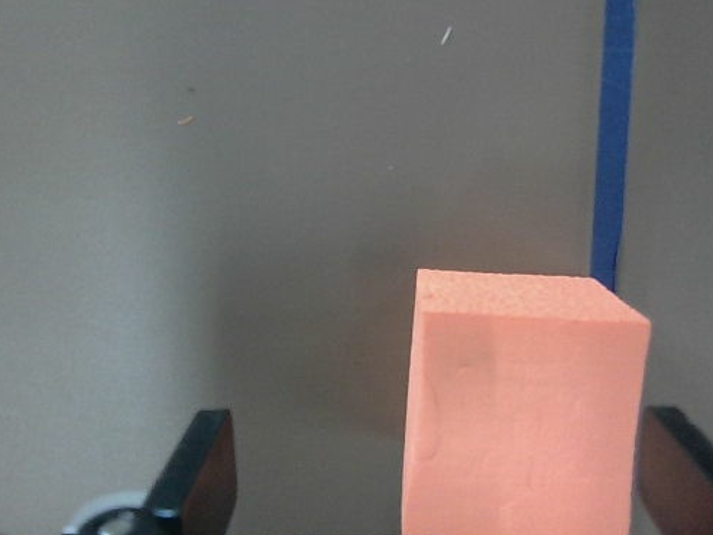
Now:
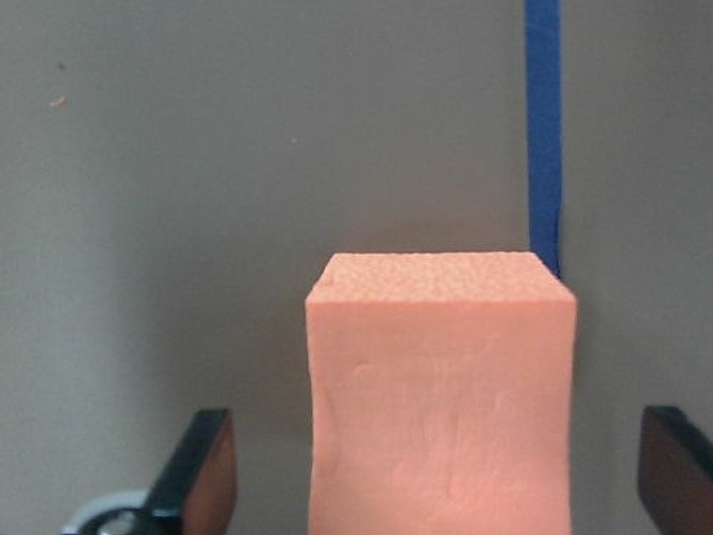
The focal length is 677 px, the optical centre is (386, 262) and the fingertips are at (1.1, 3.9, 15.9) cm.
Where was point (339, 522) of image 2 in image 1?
[432, 501]
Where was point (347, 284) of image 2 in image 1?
[447, 297]
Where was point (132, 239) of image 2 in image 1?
[224, 247]
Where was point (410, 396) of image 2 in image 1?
[502, 397]
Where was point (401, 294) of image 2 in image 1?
[499, 309]
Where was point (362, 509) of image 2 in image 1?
[453, 491]
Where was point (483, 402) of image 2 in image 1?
[565, 406]
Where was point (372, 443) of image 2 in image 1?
[467, 434]
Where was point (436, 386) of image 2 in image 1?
[526, 390]
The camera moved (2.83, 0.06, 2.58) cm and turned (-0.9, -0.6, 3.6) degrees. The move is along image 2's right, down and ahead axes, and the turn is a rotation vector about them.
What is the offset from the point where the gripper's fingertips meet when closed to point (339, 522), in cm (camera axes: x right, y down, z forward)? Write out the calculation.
In image 1: (432, 501)
Lens distortion: small
Without the rotation = (432, 501) rotated by (0.9, 0.6, -3.6) degrees = (453, 486)
Disparity in x = 453 - 339 = 114 px
Pixels from centre = 453 - 386 = 67 px
Depth = (focal length × move right - pixels from centre × move ahead) / disparity = (677 × 2.83 - 67 × 2.58) / 114 = (1915.91 - 172.86) / 114 = 1743.05 / 114 = 15.3 cm
Right of the camera = (x - centre x) × depth / focal length = (339 - 386) × 15.3 / 677 = -1.1 cm
Down from the camera = (y - centre y) × depth / focal length = (522 - 262) × 15.3 / 677 = 5.9 cm
Offset = (right, down, depth) - fingertips = (-1.1, 5.9, 15.3) - (1.1, 3.9, 15.9) = (-2.2, 2.0, -0.6) cm
Between the fingers? no
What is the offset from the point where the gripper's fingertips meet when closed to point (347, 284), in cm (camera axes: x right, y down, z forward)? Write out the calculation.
In image 1: (447, 297)
Lens distortion: small
Without the rotation = (447, 297) rotated by (0.9, 0.6, -3.6) degrees = (456, 282)
Disparity in x = 456 - 347 = 109 px
Pixels from centre = 456 - 386 = 70 px
Depth = (focal length × move right - pixels from centre × move ahead) / disparity = (677 × 2.83 - 70 × 2.58) / 109 = (1915.91 - 180.6) / 109 = 1735.31 / 109 = 15.9 cm
Right of the camera = (x - centre x) × depth / focal length = (347 - 386) × 15.9 / 677 = -0.9 cm
Down from the camera = (y - centre y) × depth / focal length = (284 - 262) × 15.9 / 677 = 0.5 cm
Offset = (right, down, depth) - fingertips = (-0.9, 0.5, 15.9) - (1.1, 3.9, 15.9) = (-2.0, -3.4, 0.0) cm
Between the fingers? no
